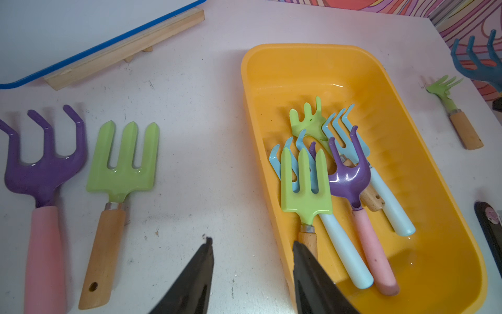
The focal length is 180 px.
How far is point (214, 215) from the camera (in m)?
0.225
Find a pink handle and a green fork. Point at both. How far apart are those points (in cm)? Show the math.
Pink handle: pixel (380, 269), depth ≈ 22.6 cm
Green fork: pixel (124, 179), depth ≈ 21.0 cm
Offset across the image ≈ 33.9 cm
Depth offset = 22.6 - 21.0 = 1.6 cm
Straight-line distance = √(offset across the image² + depth offset²) = √(33.9² + 1.6²) = 33.9 cm
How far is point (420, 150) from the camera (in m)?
0.254
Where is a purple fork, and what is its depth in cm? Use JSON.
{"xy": [55, 168], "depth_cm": 19.7}
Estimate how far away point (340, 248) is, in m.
0.234
